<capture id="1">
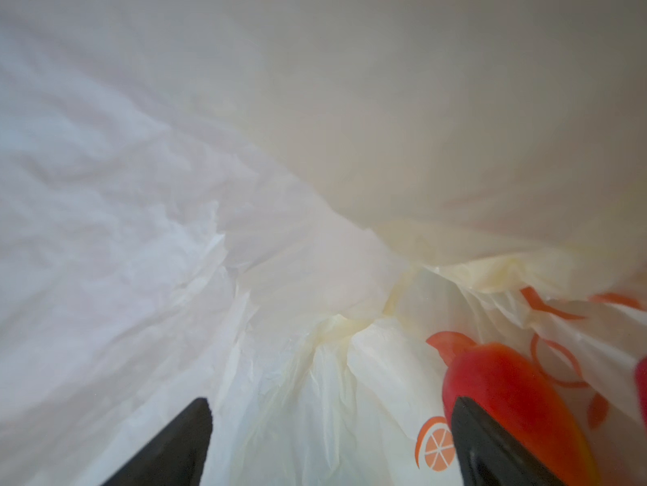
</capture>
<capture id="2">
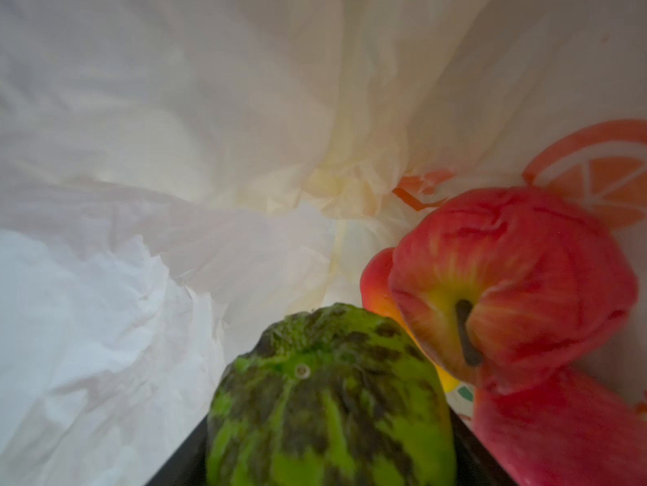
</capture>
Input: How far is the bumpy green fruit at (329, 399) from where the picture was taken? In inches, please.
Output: approx. 2.4 inches
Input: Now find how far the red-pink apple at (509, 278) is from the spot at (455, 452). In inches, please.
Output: approx. 1.9 inches
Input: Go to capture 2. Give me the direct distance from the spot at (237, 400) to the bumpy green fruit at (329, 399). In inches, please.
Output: approx. 0.9 inches
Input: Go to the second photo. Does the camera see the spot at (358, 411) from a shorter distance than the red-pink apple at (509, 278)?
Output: yes
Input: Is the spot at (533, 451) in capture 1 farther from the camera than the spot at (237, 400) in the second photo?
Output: yes
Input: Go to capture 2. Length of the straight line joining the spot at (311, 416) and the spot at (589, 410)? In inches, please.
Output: approx. 3.8 inches
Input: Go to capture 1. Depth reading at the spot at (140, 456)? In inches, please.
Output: approx. 2.6 inches
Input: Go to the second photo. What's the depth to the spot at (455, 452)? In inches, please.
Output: approx. 2.4 inches
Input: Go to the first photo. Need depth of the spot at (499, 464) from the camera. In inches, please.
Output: approx. 2.5 inches
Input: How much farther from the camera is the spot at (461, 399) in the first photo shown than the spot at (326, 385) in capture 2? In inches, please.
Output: 0.9 inches
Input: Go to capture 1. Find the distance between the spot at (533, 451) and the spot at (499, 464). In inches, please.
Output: approx. 1.6 inches
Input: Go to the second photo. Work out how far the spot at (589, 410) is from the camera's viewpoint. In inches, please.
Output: approx. 3.4 inches
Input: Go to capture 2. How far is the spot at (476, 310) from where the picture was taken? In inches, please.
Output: approx. 3.2 inches
